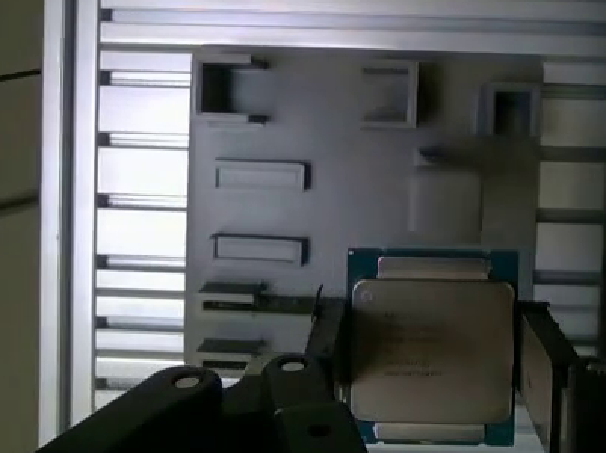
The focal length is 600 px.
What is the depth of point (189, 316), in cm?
37.6
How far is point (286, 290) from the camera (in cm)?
37.5
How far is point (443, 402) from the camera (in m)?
0.156
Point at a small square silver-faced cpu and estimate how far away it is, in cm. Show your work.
Pixel: (432, 345)
Endpoints: (431, 424), (434, 281)
Size in pixels = √((434 - 431)² + (424 - 281)²) = 143 px
True size ≈ 3.8 cm
Depth = focal length × true size / size in pixels = 600 × 3.8 / 143 = 15.9 cm
